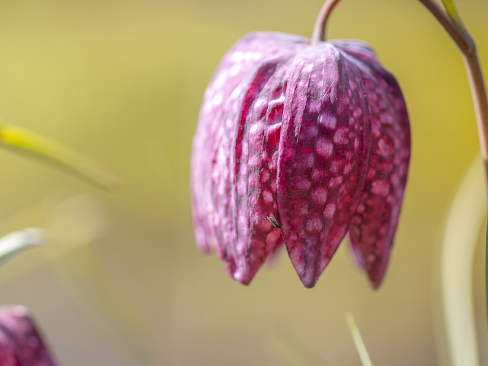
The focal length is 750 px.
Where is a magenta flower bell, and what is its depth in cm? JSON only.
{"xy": [299, 157], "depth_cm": 10.8}
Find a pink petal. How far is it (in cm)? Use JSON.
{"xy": [381, 165], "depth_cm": 11.5}
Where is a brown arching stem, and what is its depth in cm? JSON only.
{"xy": [476, 102], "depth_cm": 11.4}
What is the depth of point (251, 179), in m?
0.11
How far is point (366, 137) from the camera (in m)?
0.11
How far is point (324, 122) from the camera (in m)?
0.11
